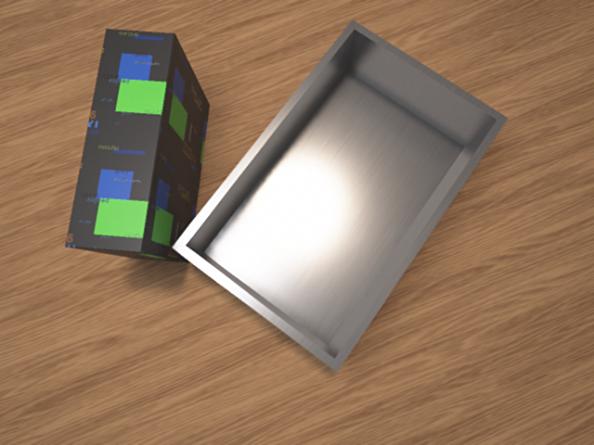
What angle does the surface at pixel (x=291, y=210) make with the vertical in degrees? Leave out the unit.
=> 90
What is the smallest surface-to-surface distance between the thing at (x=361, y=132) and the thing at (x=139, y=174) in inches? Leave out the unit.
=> 0.2
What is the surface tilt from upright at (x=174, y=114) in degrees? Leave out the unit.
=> 0
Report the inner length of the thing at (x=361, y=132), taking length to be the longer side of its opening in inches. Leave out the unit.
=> 10.6
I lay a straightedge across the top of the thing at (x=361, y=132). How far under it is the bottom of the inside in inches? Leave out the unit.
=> 2.7
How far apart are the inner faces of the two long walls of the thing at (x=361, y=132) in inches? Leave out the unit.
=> 6.5
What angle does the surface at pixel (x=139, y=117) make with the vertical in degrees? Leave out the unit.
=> 90
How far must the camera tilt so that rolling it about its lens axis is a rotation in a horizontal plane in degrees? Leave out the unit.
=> 10
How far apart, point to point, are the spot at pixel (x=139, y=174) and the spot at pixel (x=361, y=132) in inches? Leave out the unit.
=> 9.7
